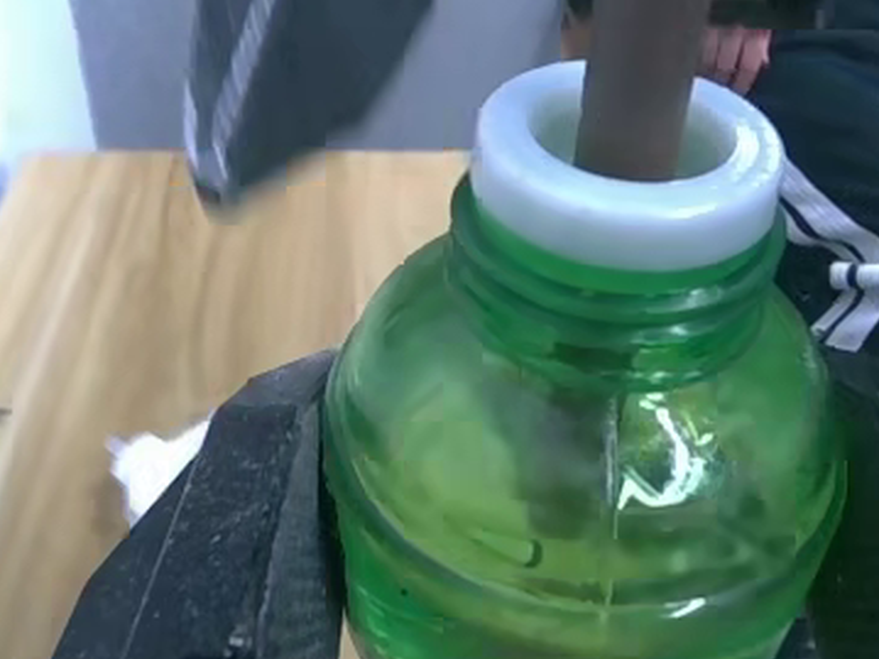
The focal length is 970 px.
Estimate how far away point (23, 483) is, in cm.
35.5
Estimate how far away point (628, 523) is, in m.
0.068
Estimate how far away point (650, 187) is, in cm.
6.2
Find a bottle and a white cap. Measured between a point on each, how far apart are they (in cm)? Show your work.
Bottle: pixel (588, 476), depth ~ 6.8 cm
White cap: pixel (696, 219), depth ~ 6.1 cm
Gap in the image plane ~ 1.9 cm
Depth gap = 6.8 - 6.1 = 0.7 cm
Total distance = sqrt(gap in the image plane**2 + depth gap**2) = sqrt(1.9**2 + 0.7**2) = 2.0 cm
